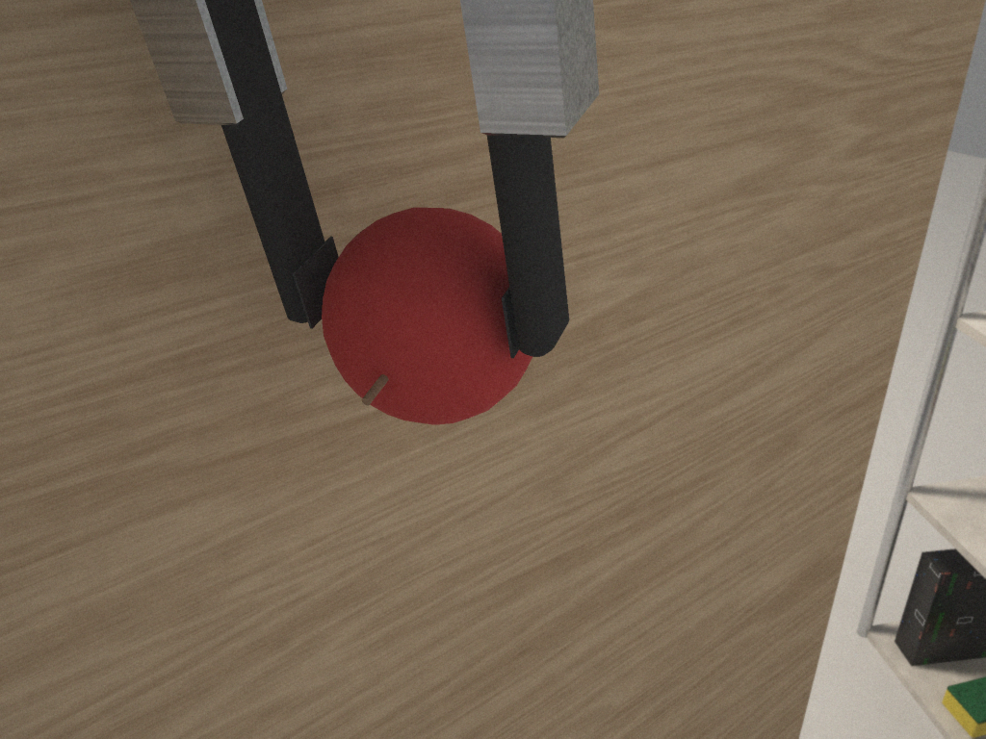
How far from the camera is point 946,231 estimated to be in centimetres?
321.2

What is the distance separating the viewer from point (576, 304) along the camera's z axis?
1.277ft

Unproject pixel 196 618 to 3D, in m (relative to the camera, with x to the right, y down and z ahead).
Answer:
(-0.112, 0.094, 0.327)

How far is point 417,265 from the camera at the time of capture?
0.737ft

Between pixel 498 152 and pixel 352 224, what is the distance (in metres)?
0.120

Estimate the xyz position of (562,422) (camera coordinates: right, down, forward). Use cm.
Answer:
(3.4, 2.6, 41.7)

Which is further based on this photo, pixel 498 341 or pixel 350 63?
pixel 350 63

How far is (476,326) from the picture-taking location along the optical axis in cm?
22.6

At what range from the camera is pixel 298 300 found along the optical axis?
25.1 cm

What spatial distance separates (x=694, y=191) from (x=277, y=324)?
21.4 centimetres

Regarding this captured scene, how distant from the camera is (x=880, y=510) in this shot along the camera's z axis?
5.972 feet

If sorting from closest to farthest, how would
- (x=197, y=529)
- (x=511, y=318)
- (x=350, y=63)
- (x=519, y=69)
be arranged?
1. (x=519, y=69)
2. (x=511, y=318)
3. (x=350, y=63)
4. (x=197, y=529)

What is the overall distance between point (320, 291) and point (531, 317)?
0.235 ft

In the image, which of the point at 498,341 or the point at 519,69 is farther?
the point at 498,341

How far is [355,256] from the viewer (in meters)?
0.234

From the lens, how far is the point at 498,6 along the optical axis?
171 millimetres

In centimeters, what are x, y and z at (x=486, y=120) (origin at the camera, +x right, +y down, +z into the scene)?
(-0.1, -5.4, 18.8)

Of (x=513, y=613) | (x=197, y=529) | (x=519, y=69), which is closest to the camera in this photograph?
(x=519, y=69)

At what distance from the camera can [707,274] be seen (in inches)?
17.39

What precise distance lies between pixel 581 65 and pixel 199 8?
90 millimetres

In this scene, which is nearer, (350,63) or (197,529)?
(350,63)

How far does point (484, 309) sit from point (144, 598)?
0.580ft

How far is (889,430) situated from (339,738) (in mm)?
1960
